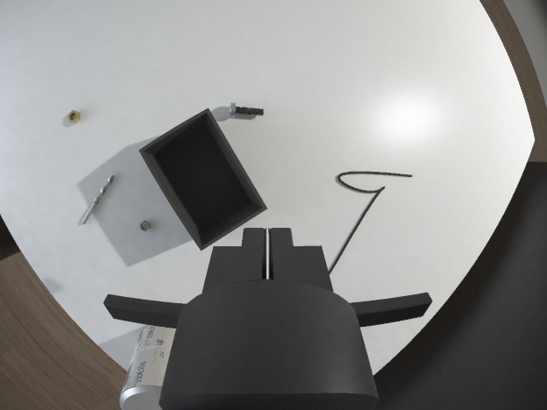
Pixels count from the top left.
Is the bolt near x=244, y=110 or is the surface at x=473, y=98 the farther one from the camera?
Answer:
the surface at x=473, y=98
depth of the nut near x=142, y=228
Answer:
23.0 cm
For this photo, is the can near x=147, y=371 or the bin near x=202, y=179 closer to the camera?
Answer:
the can
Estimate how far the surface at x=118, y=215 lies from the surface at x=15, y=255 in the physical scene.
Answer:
115.2 cm
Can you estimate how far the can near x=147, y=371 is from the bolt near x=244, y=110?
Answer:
25.9 cm
